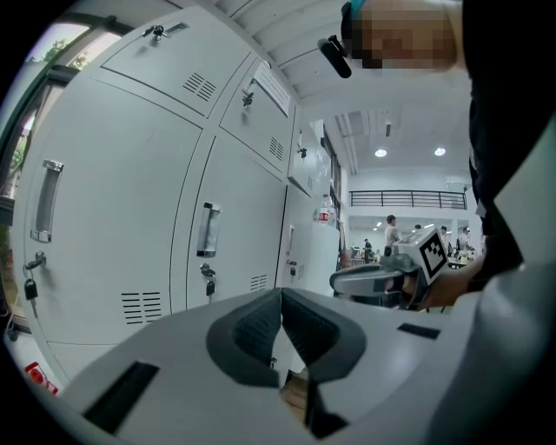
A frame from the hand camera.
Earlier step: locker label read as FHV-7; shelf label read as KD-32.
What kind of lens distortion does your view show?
Strong fisheye distortion, with dark corners
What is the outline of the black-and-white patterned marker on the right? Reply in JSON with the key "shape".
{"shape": "square"}
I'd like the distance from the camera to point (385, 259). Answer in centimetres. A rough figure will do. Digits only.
19
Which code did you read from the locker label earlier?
FHV-7
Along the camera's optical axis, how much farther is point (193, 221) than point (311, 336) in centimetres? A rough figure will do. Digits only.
16
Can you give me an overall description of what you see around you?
I'm in a bright indoor space, facing a bank of pale metal lockers with handles and keys hanging from their locks. My dark gripper fingers are at the bottom of the view, and a person with a blurred-out face is at the upper right. Farther back there are more people, ceiling lights and a dark railing on an upper level.
